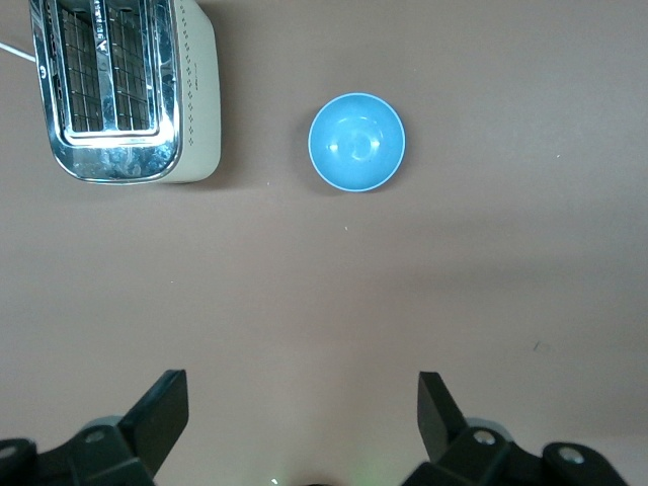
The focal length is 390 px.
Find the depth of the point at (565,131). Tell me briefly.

Relative to the camera, the point at (565,131) sits at a depth of 23.2 in.

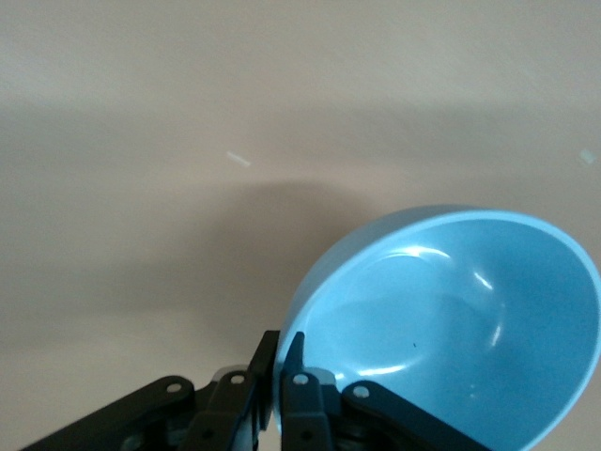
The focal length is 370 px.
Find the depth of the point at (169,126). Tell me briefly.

Relative to the camera, the point at (169,126) sits at a depth of 7.8 in.

